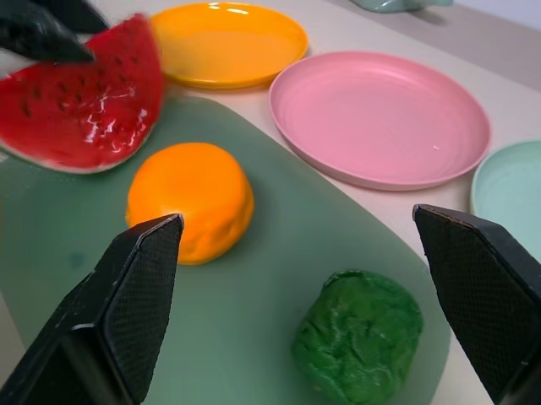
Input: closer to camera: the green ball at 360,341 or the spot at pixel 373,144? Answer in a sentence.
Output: Comparing how far the green ball at 360,341 and the spot at pixel 373,144 are from the camera, the nearer is the green ball at 360,341.
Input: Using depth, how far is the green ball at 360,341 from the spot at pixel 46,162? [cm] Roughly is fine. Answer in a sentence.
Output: In the real scene, the green ball at 360,341 and the spot at pixel 46,162 are separated by 21 centimetres, point to point.
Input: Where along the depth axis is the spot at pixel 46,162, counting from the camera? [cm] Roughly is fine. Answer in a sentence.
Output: The spot at pixel 46,162 has a depth from the camera of 21 centimetres.
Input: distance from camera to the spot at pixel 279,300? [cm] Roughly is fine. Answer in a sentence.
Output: The camera sees the spot at pixel 279,300 at a depth of 20 centimetres.
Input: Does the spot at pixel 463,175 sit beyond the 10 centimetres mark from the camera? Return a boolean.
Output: true
